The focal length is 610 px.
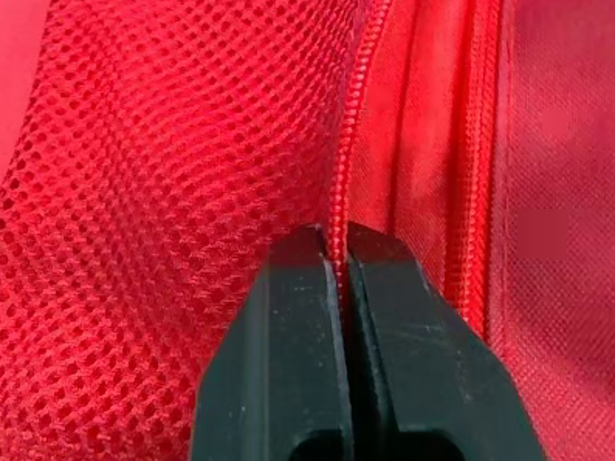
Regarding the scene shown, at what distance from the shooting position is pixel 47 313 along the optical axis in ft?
0.368

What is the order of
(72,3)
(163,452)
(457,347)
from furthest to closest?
(72,3) > (163,452) > (457,347)

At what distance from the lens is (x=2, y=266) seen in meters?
0.117

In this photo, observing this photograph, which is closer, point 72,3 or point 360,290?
point 360,290

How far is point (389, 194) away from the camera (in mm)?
111

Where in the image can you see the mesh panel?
[163, 122]

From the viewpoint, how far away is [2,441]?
103 mm

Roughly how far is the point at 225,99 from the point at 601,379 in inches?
3.19

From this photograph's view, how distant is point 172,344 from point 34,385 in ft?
0.087

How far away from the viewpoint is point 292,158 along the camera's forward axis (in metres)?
0.110

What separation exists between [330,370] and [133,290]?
5.9 centimetres

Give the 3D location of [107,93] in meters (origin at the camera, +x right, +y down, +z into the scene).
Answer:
(-0.043, -0.029, 0.127)

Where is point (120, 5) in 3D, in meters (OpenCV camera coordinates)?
(-0.043, -0.052, 0.134)

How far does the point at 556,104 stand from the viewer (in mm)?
114

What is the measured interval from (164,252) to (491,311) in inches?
2.24

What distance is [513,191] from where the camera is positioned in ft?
0.350

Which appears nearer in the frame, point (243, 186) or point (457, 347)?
point (457, 347)

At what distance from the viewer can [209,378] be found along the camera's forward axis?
0.207ft
